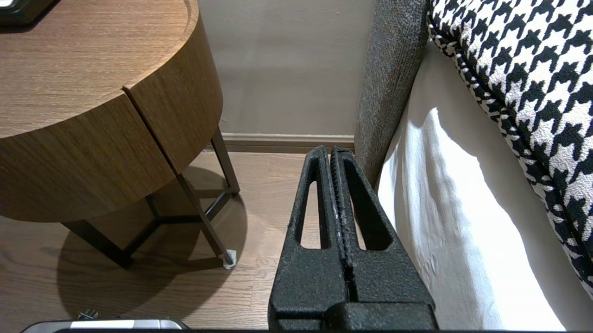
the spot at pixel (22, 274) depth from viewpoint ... 918 mm
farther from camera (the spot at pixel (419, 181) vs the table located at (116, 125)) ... The spot at pixel (419, 181)
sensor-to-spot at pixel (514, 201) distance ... 234 mm
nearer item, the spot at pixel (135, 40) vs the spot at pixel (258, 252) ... The spot at pixel (135, 40)
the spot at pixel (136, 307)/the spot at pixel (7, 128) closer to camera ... The spot at pixel (7, 128)
